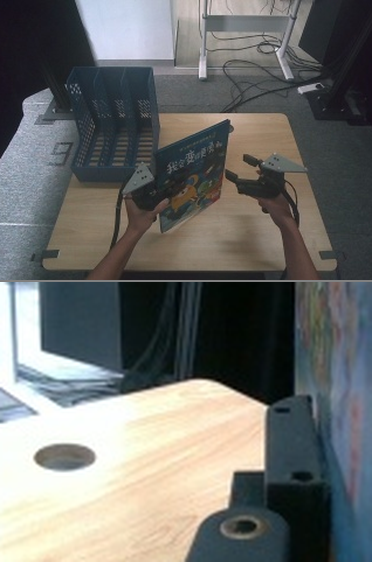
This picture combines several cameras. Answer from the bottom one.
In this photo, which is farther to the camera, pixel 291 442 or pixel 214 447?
pixel 214 447

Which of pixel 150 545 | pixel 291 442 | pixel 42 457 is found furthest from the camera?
pixel 42 457

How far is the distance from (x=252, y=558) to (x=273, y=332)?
5.179ft

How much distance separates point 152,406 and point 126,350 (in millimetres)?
1379

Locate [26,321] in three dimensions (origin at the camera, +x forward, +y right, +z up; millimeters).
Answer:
(2421, -613, 396)

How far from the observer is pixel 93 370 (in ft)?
7.819

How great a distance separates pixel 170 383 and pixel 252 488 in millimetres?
1833

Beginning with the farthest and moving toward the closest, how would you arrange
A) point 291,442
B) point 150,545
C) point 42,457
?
point 42,457 > point 150,545 > point 291,442

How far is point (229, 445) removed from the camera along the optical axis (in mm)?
553

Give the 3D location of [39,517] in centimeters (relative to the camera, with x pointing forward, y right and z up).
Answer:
(42.5, -10.2, -6.9)

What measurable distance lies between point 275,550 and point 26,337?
2.445 meters

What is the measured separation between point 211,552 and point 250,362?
166.6cm

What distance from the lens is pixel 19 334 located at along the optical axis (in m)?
2.418

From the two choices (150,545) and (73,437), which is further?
(73,437)

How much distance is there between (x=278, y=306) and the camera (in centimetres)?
158.5

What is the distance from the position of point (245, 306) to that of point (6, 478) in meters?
1.317

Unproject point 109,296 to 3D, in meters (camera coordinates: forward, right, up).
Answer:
(1.921, -0.236, 0.406)

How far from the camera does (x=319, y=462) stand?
10.2cm

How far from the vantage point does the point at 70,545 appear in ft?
1.305

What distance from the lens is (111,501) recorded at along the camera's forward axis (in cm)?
44.9

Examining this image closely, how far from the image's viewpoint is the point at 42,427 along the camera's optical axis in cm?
55.6

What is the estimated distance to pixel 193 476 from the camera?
0.493 metres
